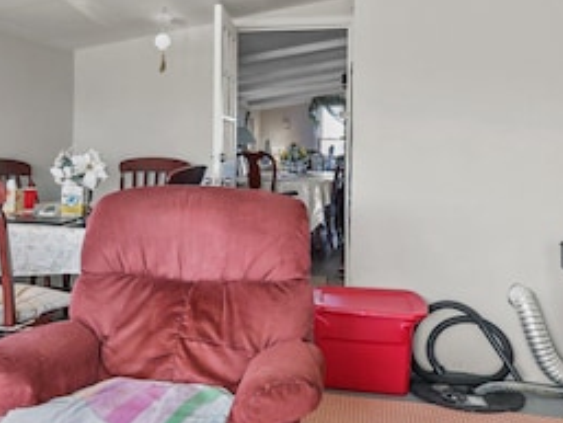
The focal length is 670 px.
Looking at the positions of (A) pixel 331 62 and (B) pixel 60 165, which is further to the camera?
(A) pixel 331 62

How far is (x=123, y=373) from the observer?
6.53ft

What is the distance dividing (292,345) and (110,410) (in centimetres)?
52

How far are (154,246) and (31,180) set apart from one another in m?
3.14

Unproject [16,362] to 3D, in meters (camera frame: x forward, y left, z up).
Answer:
(1.64, 0.67, -0.38)

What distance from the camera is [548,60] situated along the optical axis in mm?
3406

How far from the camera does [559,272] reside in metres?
3.45

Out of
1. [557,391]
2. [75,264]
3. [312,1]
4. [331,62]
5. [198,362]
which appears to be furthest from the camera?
[331,62]

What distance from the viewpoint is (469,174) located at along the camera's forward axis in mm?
3554

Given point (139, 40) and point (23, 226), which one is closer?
point (23, 226)

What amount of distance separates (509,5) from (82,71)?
3788mm

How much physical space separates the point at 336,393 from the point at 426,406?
0.41 m

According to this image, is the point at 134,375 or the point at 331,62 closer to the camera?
the point at 134,375

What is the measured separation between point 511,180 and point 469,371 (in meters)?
1.00

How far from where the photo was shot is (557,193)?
3.43 metres

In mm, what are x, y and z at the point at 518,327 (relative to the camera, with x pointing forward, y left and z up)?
(3508, -1185, -586)

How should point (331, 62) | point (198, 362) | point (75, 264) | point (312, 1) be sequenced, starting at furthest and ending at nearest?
point (331, 62)
point (312, 1)
point (75, 264)
point (198, 362)

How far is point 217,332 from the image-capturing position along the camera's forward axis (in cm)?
198

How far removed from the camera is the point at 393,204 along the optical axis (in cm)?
370

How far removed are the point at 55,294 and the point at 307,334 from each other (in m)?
1.39

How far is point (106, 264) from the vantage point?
2.13 metres

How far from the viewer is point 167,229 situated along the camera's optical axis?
2105mm

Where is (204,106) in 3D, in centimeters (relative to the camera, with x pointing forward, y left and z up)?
(558, 66, 89)
